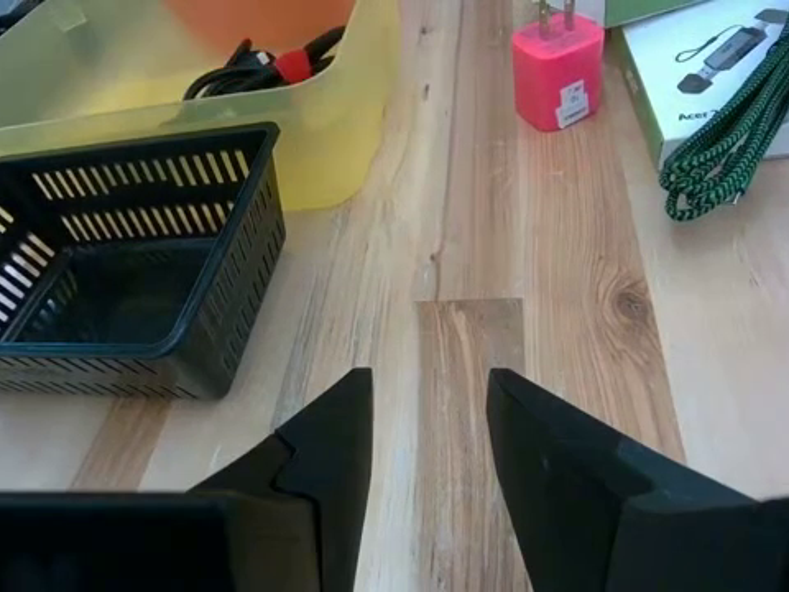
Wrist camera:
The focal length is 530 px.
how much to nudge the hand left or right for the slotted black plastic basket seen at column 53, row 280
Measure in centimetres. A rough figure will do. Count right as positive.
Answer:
-18
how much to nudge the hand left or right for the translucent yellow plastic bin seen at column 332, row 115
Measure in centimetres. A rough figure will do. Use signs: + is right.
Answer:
-3
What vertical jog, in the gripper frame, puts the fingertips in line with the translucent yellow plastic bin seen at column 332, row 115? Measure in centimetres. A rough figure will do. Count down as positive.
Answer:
-5
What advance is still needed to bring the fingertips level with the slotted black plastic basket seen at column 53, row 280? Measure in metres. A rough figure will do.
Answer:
0.15
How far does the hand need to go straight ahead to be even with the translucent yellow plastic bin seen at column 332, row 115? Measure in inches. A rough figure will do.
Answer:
5
